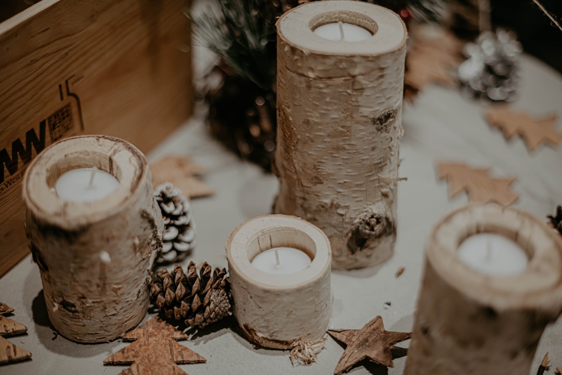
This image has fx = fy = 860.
Question: I want to know how far the tree-shaped wood cutout at pixel (477, 184) is from the camera.
Answer: 0.642 meters

Question: how far is the pine cone at pixel (175, 224) from the tree-shaped wood cutout at pixel (477, 184) in real life
Answer: 0.233 meters

Question: Along the viewing direction, how far away is the pine cone at pixel (175, 224)?
Answer: 0.564 meters

Question: Work out how far the spot at pixel (39, 122) is from the short birch log candle holder at pixel (92, 235).
Answer: 0.116 meters

Question: how far away is the short birch log candle holder at pixel (92, 235) from the camera in this shot
Answer: 0.475 meters

Question: I'm checking: the spot at pixel (80, 109) further than 0.36 meters from the camera?
Answer: yes

Question: Report the depth value at the spot at pixel (129, 92).
Answer: 0.628 meters

Question: Q: distance between the spot at pixel (84, 17) and the spot at pixel (129, 92)?
Answer: 0.082 meters

